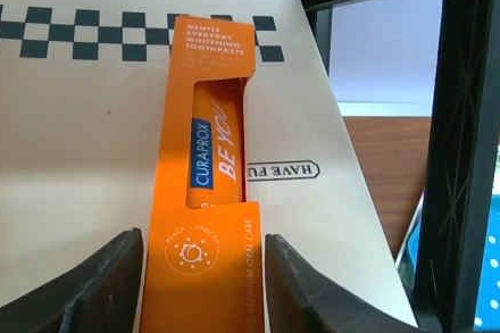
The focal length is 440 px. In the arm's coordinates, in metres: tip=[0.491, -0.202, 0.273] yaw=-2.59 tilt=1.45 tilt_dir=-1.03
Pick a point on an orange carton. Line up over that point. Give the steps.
Orange carton: pixel (203, 269)
Spot straight below the gripper: (202, 245)
Offset right in the image ≈ 0.000 m
Offset up in the image ≈ -0.014 m
Image right, in the arm's axes = (cos(yaw), sin(yaw)) = (cos(-2.59), sin(-2.59)) = (-0.852, -0.524)
Image up, in the arm's axes = (-sin(yaw), cos(yaw)) = (0.524, -0.852)
Move = offset right * image right + offset up * image up = 0.000 * (-0.852, -0.524) + (-0.014) * (0.524, -0.852) = (-0.007, 0.012) m
Goal = tip + move = (0.491, -0.202) + (-0.007, 0.012) = (0.484, -0.190) m
Length of the move = sqrt((-0.007)^2 + 0.012^2) = 0.014 m
Lined up before moving (within 0.02 m)? 0.014 < 0.02, so yes
